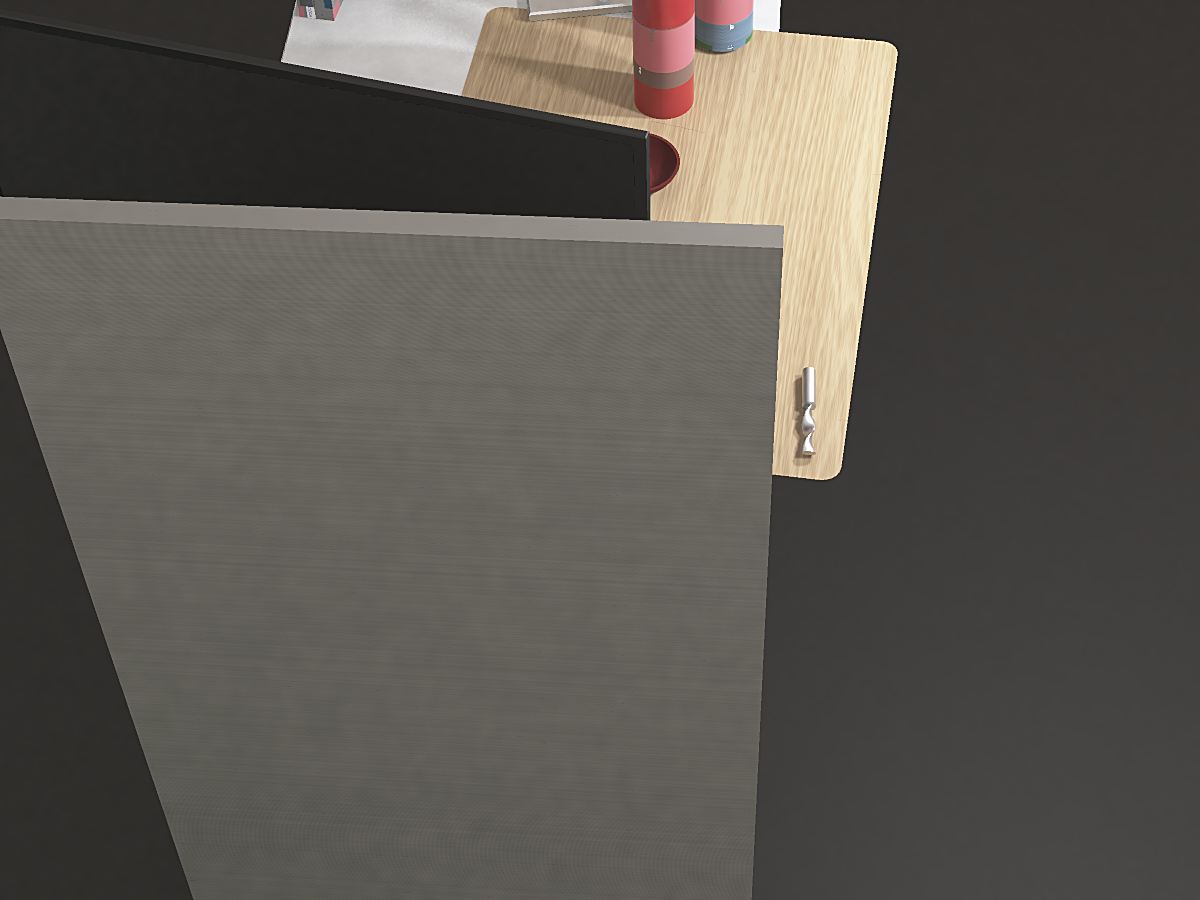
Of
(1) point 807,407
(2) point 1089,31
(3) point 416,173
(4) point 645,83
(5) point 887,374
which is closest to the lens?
(3) point 416,173

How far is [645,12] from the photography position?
7.163ft

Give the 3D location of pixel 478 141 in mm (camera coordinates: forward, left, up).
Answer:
(1612, 85, 216)

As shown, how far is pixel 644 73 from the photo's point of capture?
7.361 feet

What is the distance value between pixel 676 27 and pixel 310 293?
791mm

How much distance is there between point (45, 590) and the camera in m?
2.853

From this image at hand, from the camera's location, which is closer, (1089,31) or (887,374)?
(887,374)

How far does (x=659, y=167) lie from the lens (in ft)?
7.318

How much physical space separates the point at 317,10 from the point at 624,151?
899mm

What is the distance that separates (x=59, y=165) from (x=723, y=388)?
57.3 centimetres

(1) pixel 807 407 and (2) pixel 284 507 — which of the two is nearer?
(2) pixel 284 507

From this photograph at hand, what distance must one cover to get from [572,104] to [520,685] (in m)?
0.698

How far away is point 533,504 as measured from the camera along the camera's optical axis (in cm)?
166.7

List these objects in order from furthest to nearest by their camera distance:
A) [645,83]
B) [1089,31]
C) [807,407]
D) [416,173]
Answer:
[1089,31] → [645,83] → [807,407] → [416,173]

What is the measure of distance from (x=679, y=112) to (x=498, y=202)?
2.173 feet

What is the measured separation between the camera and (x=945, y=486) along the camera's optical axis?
2918 millimetres

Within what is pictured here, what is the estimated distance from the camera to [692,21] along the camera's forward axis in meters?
2.209

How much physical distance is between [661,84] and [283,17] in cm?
143.3

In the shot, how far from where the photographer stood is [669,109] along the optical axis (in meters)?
2.272

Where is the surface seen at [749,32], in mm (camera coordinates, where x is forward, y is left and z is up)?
(2334, -152, 423)

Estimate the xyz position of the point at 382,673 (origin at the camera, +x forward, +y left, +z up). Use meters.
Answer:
(1.854, 0.175, -0.180)

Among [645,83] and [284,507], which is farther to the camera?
[645,83]

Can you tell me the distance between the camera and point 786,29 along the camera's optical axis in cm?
348.5
